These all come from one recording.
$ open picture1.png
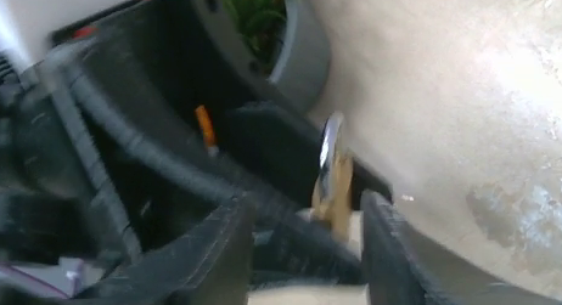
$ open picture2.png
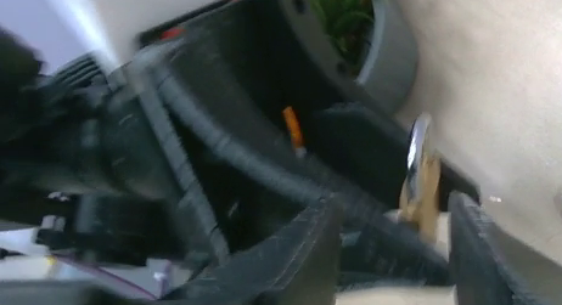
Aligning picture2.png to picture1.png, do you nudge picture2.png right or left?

Left.

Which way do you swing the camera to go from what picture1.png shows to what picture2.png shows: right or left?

Left.

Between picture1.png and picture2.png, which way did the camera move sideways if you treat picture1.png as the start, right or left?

Left.

